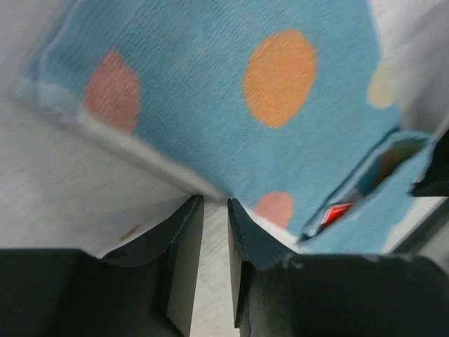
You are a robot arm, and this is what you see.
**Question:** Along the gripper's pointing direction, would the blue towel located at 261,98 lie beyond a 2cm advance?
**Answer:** Yes.

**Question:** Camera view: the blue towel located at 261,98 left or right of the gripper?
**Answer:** My answer: right.

